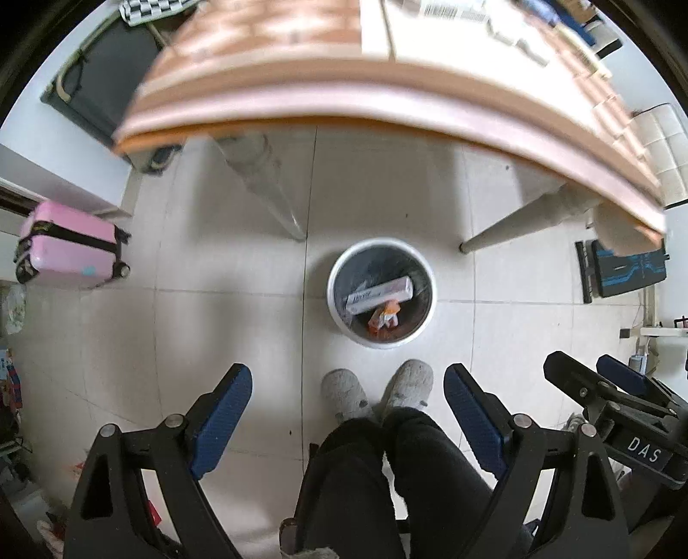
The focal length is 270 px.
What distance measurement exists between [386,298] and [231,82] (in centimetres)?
58.8

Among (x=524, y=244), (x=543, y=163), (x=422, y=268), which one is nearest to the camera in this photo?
(x=543, y=163)

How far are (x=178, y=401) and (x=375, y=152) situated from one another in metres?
1.17

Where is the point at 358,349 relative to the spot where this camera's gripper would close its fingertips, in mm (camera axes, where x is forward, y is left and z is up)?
(684, -34, -139)

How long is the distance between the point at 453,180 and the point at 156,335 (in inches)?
48.89

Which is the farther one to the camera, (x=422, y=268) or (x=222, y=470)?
(x=222, y=470)

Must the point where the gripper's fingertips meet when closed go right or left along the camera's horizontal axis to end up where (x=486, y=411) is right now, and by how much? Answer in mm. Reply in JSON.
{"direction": "right", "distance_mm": 50}

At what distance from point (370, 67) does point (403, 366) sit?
0.80 meters

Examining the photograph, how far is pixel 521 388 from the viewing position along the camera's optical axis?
82.8 cm

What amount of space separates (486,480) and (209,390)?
116.9cm

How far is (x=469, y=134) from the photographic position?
0.484 feet

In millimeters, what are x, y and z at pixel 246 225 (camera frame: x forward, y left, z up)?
(825, 340, 228)

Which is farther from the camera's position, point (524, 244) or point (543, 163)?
point (524, 244)

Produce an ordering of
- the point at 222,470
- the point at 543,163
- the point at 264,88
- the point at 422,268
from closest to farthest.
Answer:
the point at 264,88
the point at 543,163
the point at 422,268
the point at 222,470

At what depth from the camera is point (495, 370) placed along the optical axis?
0.83 metres

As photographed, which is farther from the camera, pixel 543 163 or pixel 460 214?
pixel 460 214

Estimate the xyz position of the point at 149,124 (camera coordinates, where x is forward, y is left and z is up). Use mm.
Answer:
(124, 147, 126)

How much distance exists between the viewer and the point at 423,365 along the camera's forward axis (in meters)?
0.80

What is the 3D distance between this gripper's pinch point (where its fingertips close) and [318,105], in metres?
0.15

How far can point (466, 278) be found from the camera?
84.2 cm

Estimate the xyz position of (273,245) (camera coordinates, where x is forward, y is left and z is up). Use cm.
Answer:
(82.4, 24.1, 15.5)

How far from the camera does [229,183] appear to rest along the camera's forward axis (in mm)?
833

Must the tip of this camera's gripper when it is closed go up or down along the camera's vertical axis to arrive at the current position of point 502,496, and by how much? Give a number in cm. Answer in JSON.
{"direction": "down", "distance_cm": 1.8}

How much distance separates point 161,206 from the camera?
32.06 inches

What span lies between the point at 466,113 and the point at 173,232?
1000 mm

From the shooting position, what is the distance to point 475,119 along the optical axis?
0.14 metres

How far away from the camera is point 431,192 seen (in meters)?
0.86
